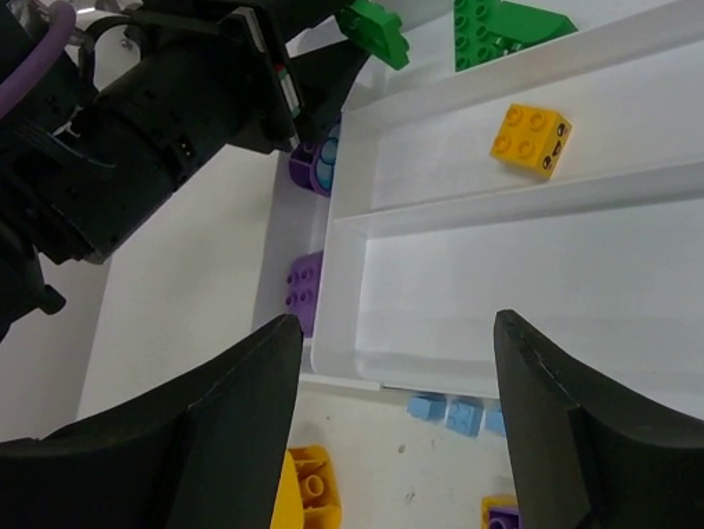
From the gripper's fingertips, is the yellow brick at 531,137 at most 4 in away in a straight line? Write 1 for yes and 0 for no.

0

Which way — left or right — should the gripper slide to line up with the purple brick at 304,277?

Left

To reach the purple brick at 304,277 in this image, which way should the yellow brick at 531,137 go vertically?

Down

